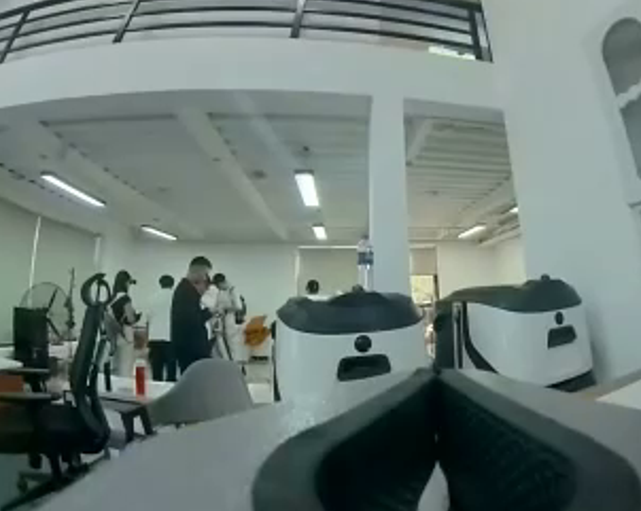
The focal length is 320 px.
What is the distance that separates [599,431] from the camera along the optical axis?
5.2 centimetres

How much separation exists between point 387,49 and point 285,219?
3.128 metres

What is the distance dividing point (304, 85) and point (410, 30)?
110.7cm

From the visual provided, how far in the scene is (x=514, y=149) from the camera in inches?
66.45

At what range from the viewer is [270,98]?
2.072m

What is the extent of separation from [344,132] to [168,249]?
3.688 metres

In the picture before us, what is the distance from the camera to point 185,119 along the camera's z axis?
2531 millimetres

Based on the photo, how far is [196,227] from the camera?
530.2cm

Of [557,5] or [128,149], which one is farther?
[128,149]

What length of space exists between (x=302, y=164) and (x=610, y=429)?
3415 mm

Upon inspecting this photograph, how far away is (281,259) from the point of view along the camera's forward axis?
192.89 inches

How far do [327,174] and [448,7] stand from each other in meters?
2.093

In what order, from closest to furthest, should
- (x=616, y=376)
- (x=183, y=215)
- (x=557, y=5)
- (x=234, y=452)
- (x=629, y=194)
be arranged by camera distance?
(x=234, y=452) < (x=629, y=194) < (x=616, y=376) < (x=557, y=5) < (x=183, y=215)

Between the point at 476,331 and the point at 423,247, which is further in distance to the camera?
the point at 423,247

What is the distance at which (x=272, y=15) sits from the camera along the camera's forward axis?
220.9 cm

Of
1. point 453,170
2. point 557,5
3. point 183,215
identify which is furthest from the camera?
point 183,215

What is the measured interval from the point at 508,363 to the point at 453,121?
1.883 meters

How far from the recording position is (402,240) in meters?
1.801

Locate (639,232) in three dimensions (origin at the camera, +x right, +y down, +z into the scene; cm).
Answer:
(85.8, -4.1, 59.2)

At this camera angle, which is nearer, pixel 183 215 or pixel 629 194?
pixel 629 194

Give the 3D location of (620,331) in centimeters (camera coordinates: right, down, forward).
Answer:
(117.1, 36.1, 91.8)

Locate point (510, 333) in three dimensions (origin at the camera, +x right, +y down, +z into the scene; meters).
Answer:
(0.678, 0.312, 1.033)

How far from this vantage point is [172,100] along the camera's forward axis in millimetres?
2130
